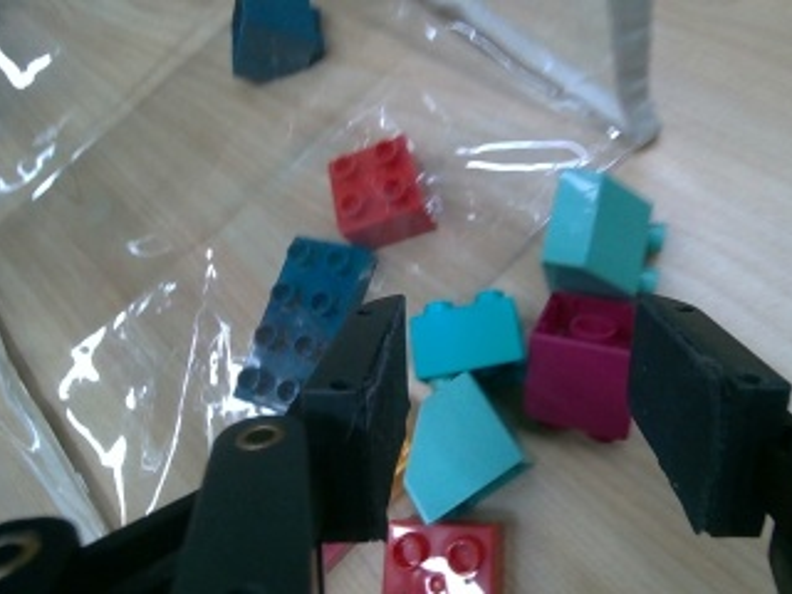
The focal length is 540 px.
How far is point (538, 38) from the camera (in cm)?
22.0
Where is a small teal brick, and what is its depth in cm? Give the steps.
Position in the image: (466, 451)
Endpoints: (404, 480), (495, 416)
Size in pixels = √((495 - 404)² + (480 - 416)²) = 111 px
Actual size ≈ 3.0 cm
Depth = focal length × actual size / size in pixels = 540 × 3.0 / 111 = 14.6 cm
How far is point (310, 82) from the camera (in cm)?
23.8
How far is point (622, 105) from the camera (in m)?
0.18
